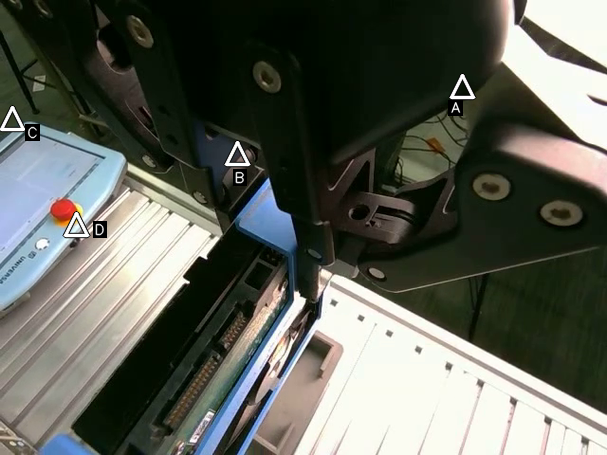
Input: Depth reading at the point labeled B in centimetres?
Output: Approximately 12.5 centimeters
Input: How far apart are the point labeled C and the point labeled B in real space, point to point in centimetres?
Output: Approximately 217.6 centimeters
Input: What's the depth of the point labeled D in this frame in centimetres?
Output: Approximately 49.7 centimeters
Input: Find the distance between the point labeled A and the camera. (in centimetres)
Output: Approximately 6.0 centimeters
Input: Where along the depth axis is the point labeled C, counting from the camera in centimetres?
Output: Approximately 175.2 centimeters
